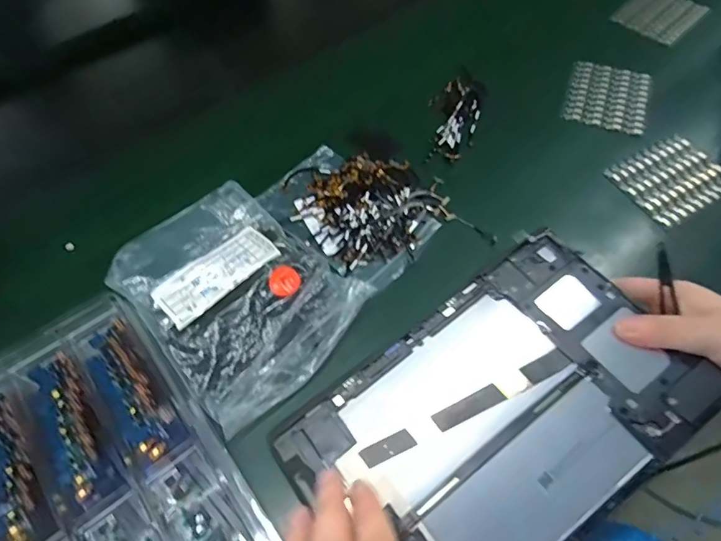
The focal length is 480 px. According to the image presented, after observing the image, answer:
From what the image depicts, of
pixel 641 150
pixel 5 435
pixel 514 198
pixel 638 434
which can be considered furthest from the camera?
pixel 514 198

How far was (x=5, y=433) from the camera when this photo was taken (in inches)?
12.33

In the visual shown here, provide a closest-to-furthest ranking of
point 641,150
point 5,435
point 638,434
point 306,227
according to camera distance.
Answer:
1. point 638,434
2. point 5,435
3. point 306,227
4. point 641,150

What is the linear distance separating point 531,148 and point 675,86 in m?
0.163

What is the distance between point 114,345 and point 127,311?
26 millimetres

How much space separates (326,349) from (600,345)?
0.183 metres

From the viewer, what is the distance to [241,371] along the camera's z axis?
34.6 centimetres

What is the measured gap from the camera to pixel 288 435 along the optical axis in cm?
30.4

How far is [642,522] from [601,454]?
3.016ft

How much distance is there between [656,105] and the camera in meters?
0.508

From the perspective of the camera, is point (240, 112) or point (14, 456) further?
point (240, 112)

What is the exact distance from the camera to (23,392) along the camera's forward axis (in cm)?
32.7

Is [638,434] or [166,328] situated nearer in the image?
[638,434]

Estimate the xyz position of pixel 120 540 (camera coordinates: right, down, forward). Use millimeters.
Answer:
(-140, 157, 276)

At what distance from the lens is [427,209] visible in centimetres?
43.3

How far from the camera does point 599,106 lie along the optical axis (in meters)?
0.507

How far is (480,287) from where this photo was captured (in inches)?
13.10

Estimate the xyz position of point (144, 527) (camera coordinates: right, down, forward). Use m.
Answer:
(-0.127, 0.151, 0.279)

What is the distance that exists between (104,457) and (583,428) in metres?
0.297

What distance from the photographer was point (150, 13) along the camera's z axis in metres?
1.510

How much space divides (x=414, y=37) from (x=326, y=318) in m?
0.357

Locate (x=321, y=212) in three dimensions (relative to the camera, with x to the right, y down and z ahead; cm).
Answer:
(-3.6, -5.3, 43.3)
